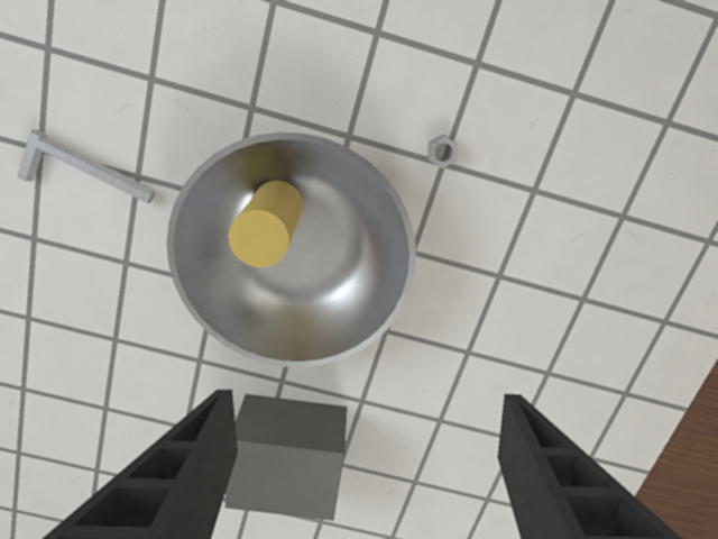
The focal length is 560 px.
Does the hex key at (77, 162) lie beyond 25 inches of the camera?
no
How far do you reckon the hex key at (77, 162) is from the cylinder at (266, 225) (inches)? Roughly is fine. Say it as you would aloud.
four inches
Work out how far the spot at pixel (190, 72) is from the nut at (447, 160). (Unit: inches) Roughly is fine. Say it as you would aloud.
five inches
